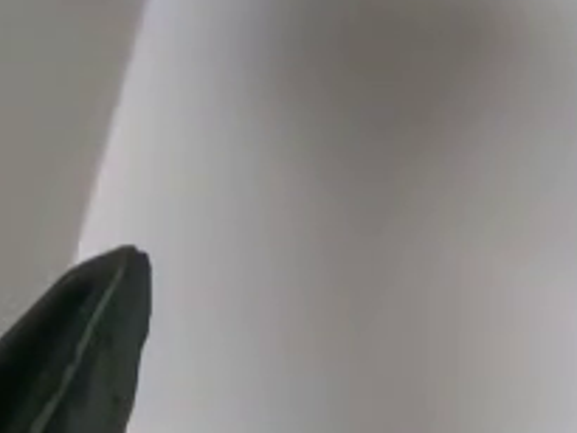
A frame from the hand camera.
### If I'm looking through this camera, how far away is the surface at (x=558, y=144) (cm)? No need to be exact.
That's 39 centimetres.

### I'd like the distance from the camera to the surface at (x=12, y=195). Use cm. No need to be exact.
Roughly 34 centimetres.

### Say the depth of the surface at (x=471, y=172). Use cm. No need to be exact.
It's 39 centimetres away.

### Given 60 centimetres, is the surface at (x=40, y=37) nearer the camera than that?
yes

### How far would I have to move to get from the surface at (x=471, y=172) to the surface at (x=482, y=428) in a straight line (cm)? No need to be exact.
The distance is about 11 centimetres.

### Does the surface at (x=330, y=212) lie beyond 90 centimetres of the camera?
no

